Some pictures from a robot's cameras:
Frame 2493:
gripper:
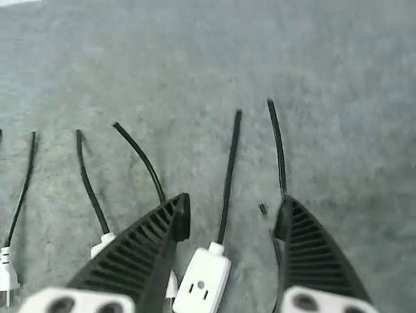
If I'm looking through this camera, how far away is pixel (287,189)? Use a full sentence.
From the lens, pixel (287,189) is about 25.6 centimeters away.
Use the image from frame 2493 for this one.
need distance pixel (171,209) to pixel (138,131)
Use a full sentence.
The actual distance between pixel (171,209) and pixel (138,131) is close to 21.4 centimeters.
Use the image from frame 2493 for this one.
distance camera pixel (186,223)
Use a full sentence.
The image puts pixel (186,223) at a depth of 12.3 centimeters.
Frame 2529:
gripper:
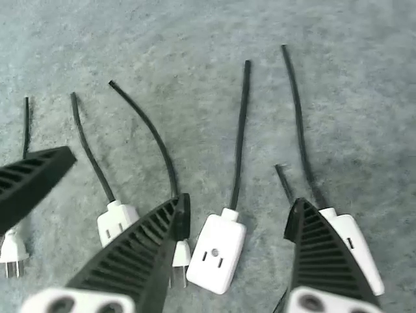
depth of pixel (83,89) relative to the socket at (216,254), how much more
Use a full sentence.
Along the optical axis, pixel (83,89) is offset behind the socket at (216,254) by 9.6 centimeters.
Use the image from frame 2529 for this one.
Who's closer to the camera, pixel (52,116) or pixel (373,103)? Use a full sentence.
Looking at pixel (52,116) and pixel (373,103), what sits nearer the lens is pixel (373,103).
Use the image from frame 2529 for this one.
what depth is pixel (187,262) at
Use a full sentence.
Pixel (187,262) has a depth from the camera of 22.6 centimeters.
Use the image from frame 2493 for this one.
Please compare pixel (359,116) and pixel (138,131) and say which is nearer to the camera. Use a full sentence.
Of pixel (138,131) and pixel (359,116), the one nearer the lens is pixel (359,116).
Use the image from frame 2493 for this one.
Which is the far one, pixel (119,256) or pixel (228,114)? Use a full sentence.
Between pixel (228,114) and pixel (119,256), the one that lies farther from the camera is pixel (228,114).
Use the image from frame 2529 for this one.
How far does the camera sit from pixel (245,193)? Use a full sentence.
The depth at pixel (245,193) is 23.3 centimeters.
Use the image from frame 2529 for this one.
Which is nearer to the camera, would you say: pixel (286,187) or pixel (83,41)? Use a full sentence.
In the depth comparison of pixel (286,187) and pixel (83,41), the closer one is pixel (286,187).
